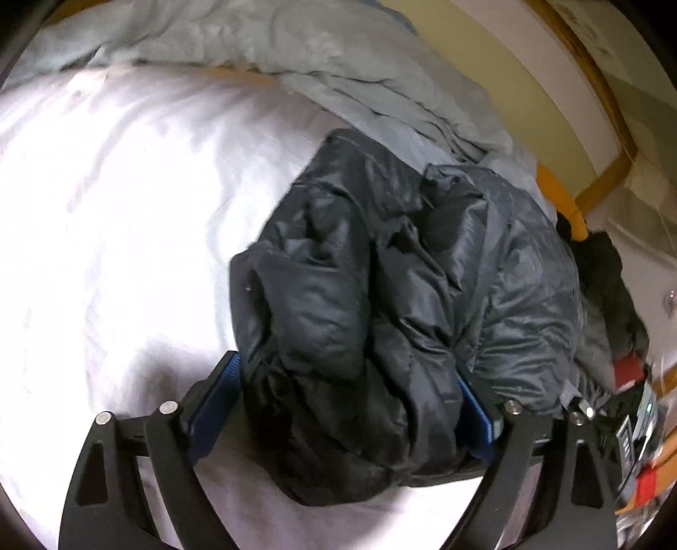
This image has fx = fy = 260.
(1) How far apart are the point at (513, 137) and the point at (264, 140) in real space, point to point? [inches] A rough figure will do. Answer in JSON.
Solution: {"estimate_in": 34}
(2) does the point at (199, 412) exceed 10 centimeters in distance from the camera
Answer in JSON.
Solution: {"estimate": false}
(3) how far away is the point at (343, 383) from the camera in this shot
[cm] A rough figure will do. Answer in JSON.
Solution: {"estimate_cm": 8}
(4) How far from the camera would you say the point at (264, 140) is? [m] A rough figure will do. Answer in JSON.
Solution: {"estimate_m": 0.23}
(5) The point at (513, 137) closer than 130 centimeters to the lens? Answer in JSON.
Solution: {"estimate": true}
